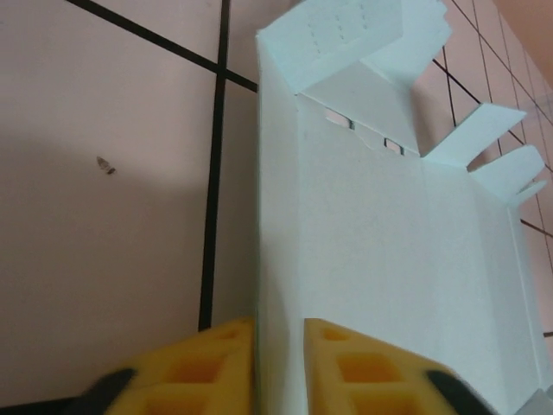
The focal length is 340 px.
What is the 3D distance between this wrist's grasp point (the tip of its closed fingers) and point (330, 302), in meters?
0.033

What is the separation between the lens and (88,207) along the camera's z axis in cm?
8.3

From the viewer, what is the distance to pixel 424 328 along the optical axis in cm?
16.0

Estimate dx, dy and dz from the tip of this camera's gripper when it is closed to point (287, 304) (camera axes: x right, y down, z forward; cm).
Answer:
(0.2, -0.6, 0.8)

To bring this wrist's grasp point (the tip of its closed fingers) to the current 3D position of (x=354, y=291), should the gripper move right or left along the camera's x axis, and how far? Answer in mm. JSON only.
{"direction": "right", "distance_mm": 29}

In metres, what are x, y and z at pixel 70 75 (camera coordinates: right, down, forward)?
(-0.052, -0.034, 0.086)

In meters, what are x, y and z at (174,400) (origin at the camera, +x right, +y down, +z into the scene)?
(-0.018, 0.034, 0.059)

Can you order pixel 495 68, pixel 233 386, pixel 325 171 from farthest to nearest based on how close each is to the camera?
pixel 495 68 > pixel 325 171 > pixel 233 386

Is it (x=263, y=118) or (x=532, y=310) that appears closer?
(x=263, y=118)

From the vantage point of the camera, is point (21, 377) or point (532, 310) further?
point (532, 310)

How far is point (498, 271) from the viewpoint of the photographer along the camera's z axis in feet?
0.779

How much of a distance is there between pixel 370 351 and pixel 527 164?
232 millimetres

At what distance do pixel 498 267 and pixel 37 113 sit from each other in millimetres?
276

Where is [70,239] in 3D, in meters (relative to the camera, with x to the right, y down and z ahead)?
(-0.048, 0.007, 0.079)

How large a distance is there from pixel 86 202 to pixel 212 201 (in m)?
0.035

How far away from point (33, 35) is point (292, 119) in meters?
0.079

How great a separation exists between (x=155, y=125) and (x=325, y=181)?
2.61 inches

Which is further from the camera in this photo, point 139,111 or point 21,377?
point 139,111

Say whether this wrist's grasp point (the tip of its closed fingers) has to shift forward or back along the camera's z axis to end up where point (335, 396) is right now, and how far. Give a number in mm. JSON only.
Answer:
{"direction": "back", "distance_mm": 36}

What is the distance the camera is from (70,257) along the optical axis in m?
0.078

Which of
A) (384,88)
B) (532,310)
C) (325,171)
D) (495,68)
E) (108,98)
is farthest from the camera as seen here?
(495,68)

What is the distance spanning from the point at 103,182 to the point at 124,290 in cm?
2.8

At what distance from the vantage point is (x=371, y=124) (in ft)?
0.548

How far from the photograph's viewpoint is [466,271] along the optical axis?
20.3 cm

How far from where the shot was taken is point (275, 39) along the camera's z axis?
108 mm

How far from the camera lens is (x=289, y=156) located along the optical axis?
0.389 feet

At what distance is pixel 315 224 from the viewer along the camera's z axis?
125 millimetres
